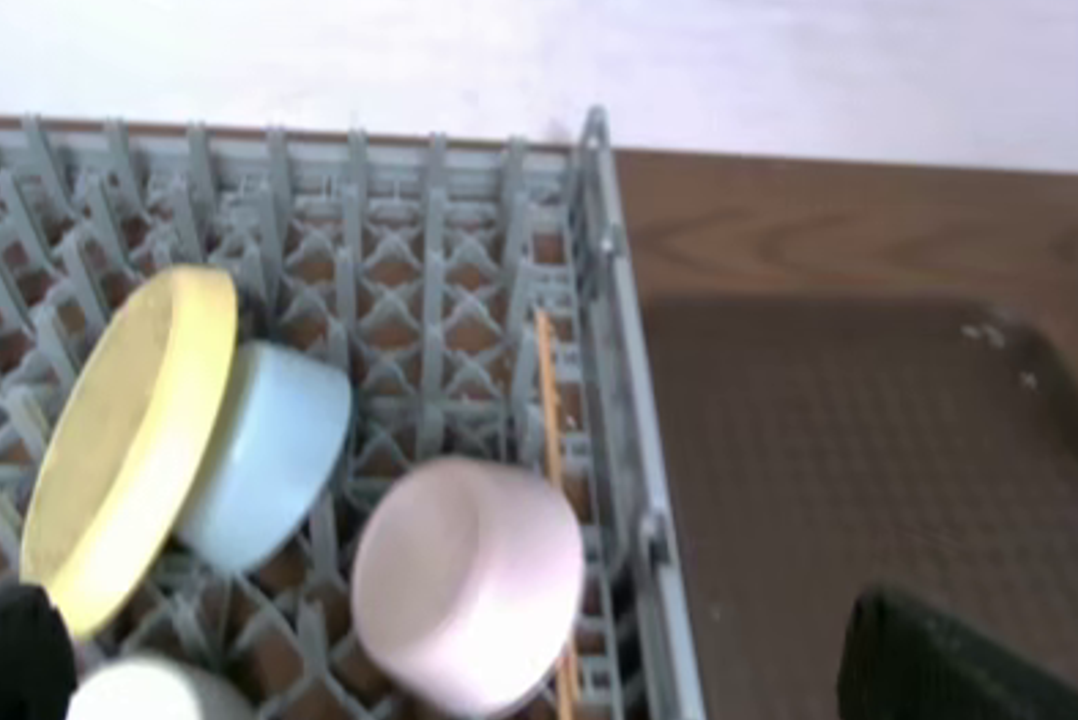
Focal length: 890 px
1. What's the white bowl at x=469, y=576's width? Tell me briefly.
Something like 10.6 cm.
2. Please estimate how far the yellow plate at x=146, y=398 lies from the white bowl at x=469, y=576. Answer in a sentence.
They're about 15.6 cm apart.
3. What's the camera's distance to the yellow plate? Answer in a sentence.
It's 37.8 cm away.
